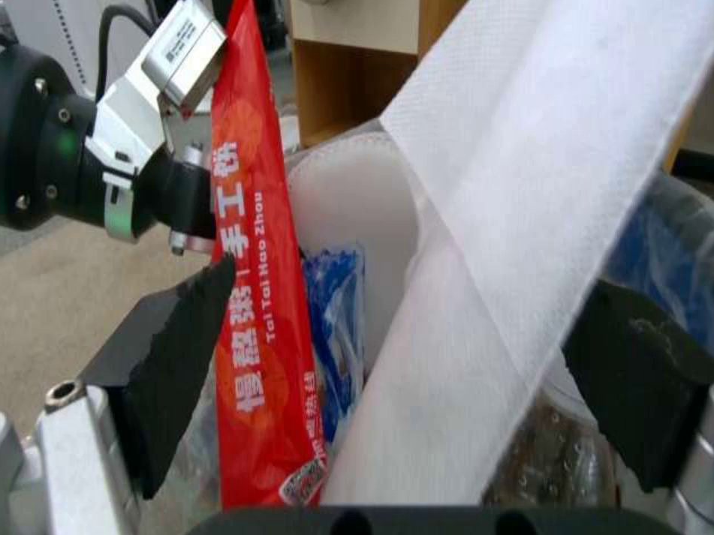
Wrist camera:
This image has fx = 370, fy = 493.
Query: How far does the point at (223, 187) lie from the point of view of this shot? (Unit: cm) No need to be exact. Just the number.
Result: 18
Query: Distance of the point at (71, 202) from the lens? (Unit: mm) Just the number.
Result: 179
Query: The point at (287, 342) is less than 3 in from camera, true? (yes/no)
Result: No.
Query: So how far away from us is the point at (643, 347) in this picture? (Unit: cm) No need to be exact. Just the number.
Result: 8
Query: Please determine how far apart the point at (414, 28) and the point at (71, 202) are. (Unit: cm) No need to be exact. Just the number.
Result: 71
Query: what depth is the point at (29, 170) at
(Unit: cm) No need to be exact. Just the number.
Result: 17
